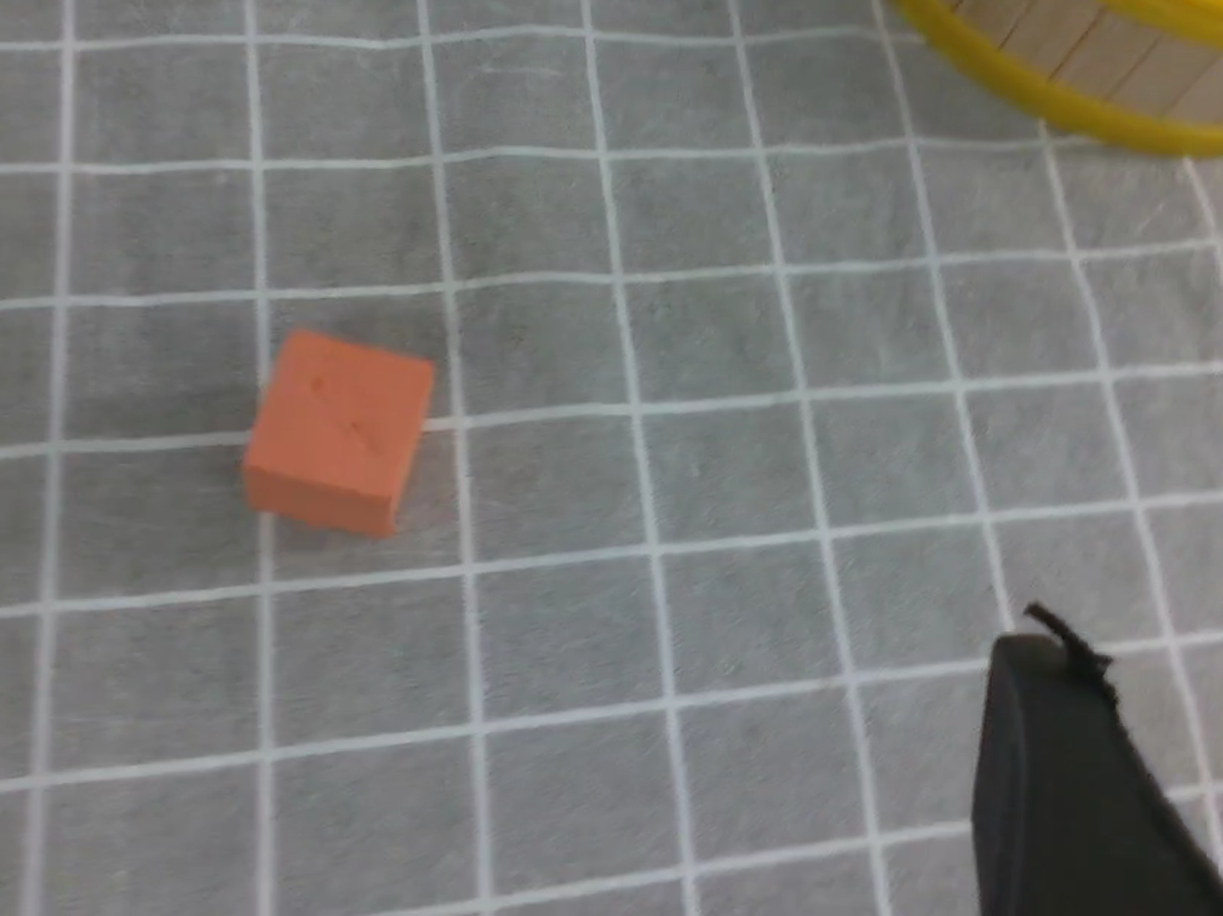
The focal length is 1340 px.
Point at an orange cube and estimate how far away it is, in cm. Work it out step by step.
Location: (347, 395)
Opposite edges: (311, 524), (360, 345)
Span in pixels = √((360 - 311)² + (524 - 345)²) = 186 px
Physical span ≈ 4.6 cm
Depth = focal length · physical span / span in pixels = 1340 · 4.6 / 186 = 33.1 cm
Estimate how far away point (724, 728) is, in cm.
34.4
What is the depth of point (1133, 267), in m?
0.428
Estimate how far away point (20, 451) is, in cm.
33.1
